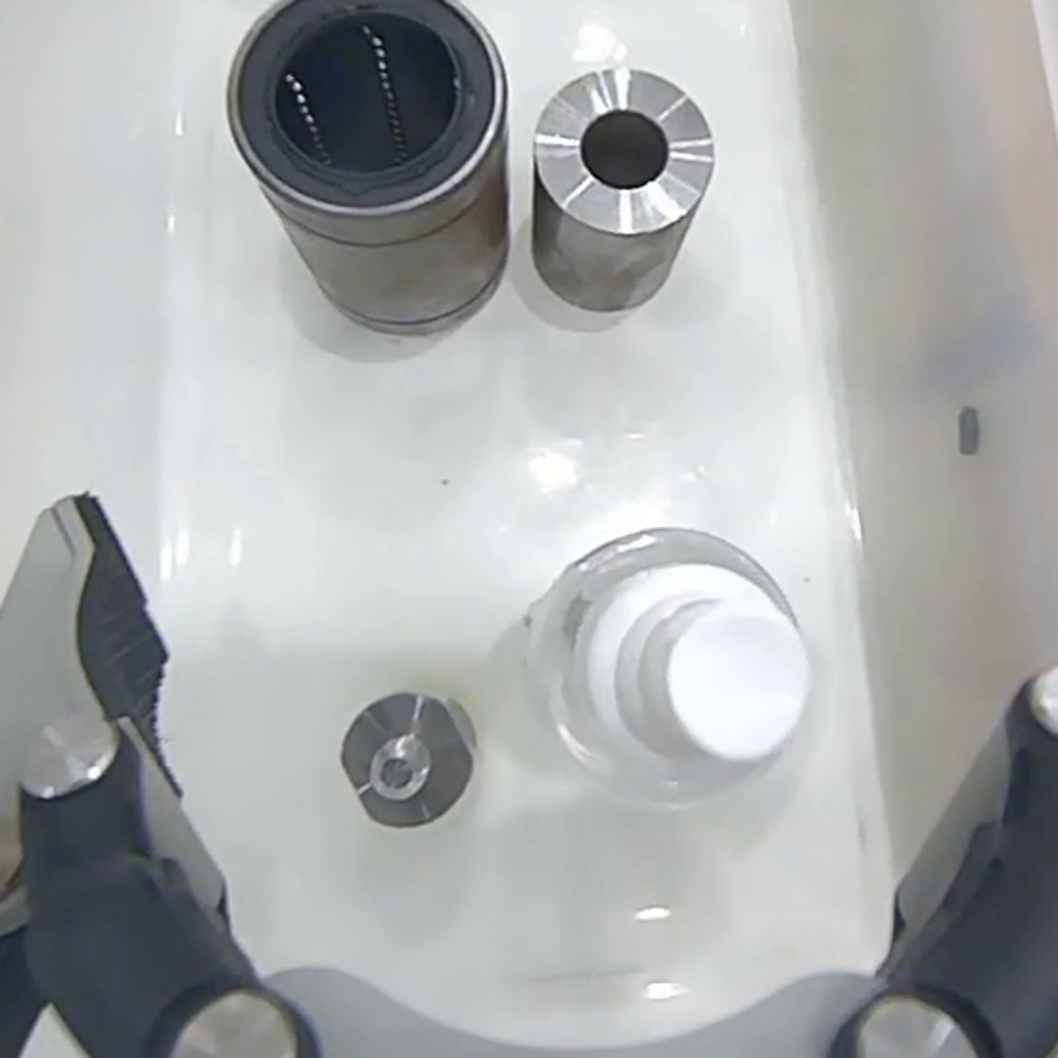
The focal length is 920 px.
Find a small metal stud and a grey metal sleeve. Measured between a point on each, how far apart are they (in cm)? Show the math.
Small metal stud: at (407, 759), depth ≈ 16.7 cm
Grey metal sleeve: at (621, 190), depth ≈ 19.1 cm
Gap across the image ≈ 11.7 cm
Depth gap = 19.1 - 16.7 = 2.4 cm
Distance = √(gap across the image² + depth gap²) = √(11.7² + 2.4²) = 11.9 cm
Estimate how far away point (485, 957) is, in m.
0.21
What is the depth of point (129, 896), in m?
0.07
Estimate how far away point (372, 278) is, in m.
0.19
